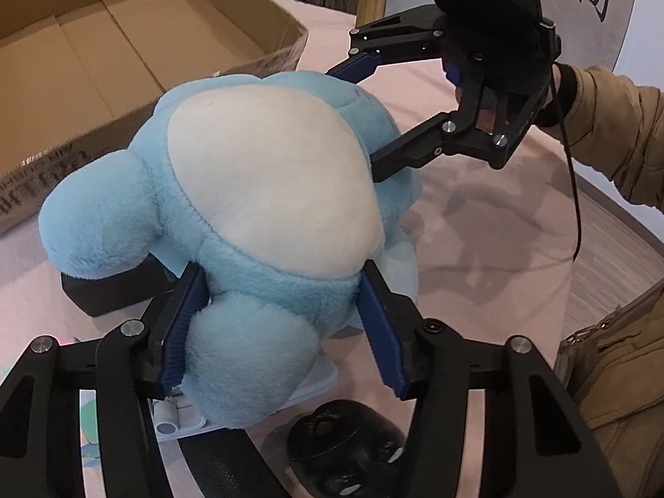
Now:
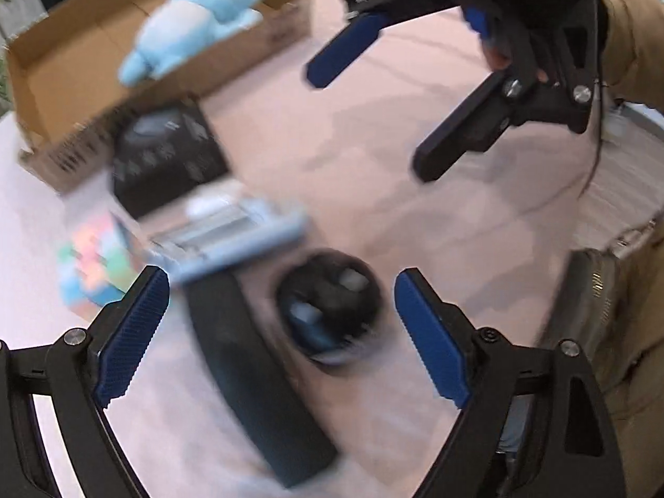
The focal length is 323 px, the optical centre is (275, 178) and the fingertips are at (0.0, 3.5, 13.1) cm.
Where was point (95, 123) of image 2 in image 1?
[36, 164]
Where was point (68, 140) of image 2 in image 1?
[2, 182]
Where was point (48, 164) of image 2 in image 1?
out of view
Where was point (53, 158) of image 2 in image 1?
out of view
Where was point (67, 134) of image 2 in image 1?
[2, 176]
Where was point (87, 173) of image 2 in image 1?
[23, 218]
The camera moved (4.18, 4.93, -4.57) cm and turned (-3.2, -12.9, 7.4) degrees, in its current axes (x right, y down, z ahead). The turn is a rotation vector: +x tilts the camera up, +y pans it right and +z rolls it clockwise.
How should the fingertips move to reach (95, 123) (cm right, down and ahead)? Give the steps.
In image 1: (36, 164)
Lens distortion: too large to triangulate
Depth by eye ≈ 27.0 cm
Right of the camera ≈ -17.2 cm
Down from the camera ≈ -5.2 cm
From the fingertips = (right, down, depth) - fingertips = (-17.2, -5.2, 27.0) - (0.0, 3.5, 13.1) = (-17.2, -8.7, 13.9) cm
Would the fingertips close on that exact spot? no
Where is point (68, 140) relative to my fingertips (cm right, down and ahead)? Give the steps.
In image 1: (2, 182)
Lens distortion: too large to triangulate
Depth by eye ≈ 25.8 cm
Right of the camera ≈ -19.6 cm
Down from the camera ≈ -3.6 cm
From the fingertips = (right, down, depth) - fingertips = (-19.6, -3.6, 25.8) - (0.0, 3.5, 13.1) = (-19.6, -7.1, 12.7) cm
Would the fingertips close on that exact spot? no
